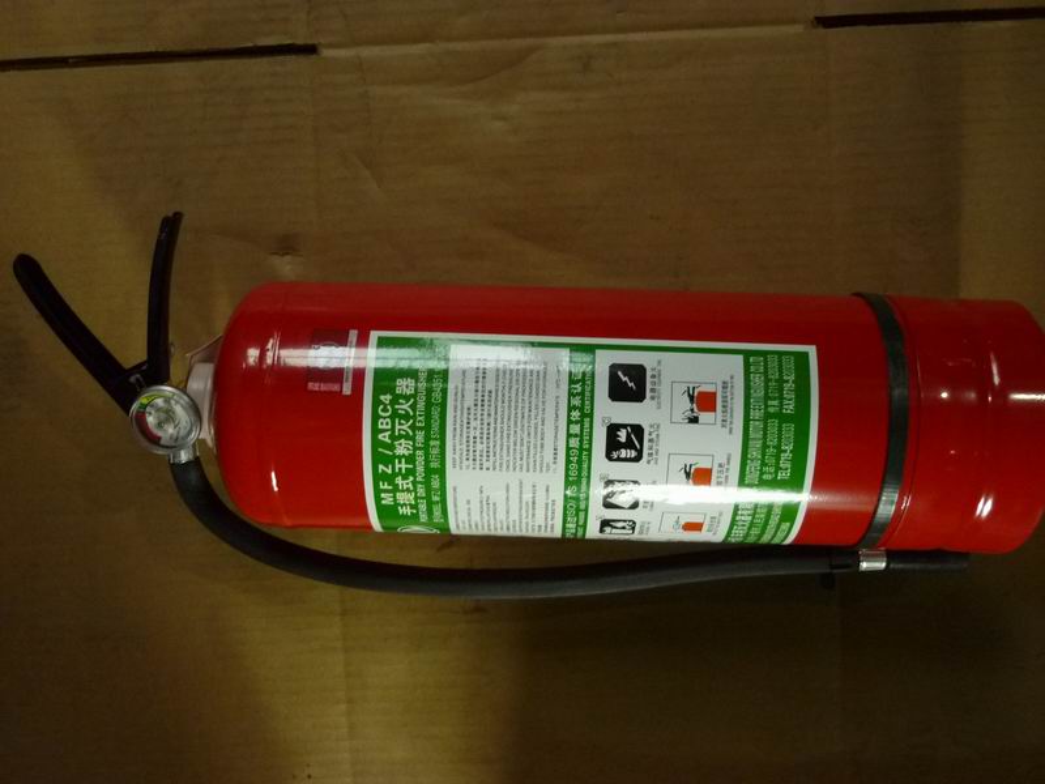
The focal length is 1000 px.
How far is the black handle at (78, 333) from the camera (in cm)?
53.7
